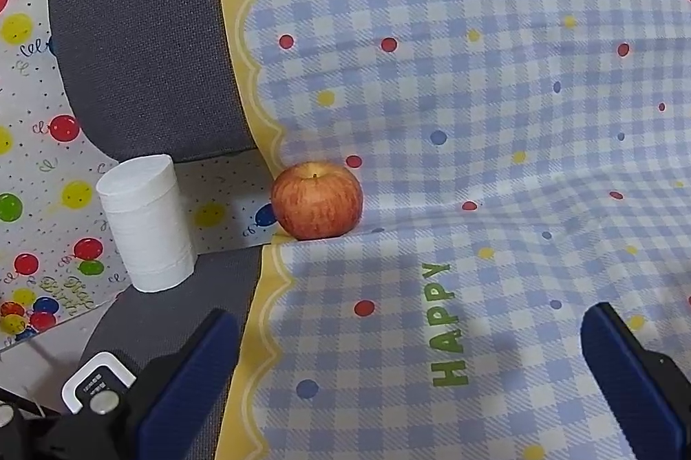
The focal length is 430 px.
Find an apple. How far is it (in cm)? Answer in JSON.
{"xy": [316, 201], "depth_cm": 35.0}
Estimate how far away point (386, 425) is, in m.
0.23
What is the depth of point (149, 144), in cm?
32.9
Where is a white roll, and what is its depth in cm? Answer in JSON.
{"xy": [146, 232], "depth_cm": 30.1}
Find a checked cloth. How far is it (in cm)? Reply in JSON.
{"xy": [480, 118], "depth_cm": 37.8}
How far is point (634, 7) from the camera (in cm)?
36.4
